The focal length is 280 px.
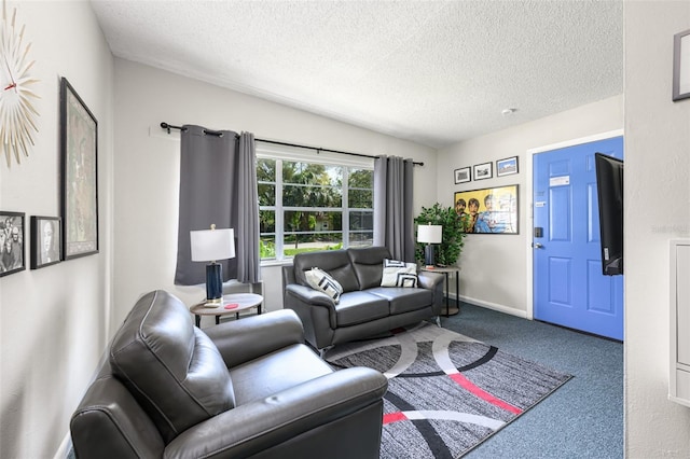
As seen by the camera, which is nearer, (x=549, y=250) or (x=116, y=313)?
(x=116, y=313)

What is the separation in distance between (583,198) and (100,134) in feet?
14.9

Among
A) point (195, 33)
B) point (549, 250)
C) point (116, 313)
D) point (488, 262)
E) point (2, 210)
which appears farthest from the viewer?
point (488, 262)

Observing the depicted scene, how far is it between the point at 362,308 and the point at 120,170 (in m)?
2.55

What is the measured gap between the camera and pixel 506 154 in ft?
12.4

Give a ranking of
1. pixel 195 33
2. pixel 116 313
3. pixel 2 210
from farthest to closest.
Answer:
pixel 116 313 → pixel 195 33 → pixel 2 210

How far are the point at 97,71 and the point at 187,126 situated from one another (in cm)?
76

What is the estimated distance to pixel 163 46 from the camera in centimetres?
233

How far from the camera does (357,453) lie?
3.51ft

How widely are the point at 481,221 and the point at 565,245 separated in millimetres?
1048

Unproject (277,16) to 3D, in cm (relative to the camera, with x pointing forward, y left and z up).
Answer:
(192, 46, 145)

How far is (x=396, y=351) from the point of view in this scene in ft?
8.70

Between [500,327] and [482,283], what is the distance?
2.89ft

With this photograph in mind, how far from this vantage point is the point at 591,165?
3.00 metres

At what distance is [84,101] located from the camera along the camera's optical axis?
1.75m

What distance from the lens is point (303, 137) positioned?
11.5 ft

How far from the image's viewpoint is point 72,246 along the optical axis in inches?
60.2

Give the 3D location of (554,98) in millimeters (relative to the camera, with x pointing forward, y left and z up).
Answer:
(2918, -2170, 1355)

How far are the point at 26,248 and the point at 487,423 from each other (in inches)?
95.4

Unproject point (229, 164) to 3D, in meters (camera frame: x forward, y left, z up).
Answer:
(2.92, 1.20, 0.68)

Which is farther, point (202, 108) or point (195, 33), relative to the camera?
point (202, 108)

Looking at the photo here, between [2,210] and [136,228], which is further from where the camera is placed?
[136,228]

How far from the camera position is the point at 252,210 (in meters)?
3.02
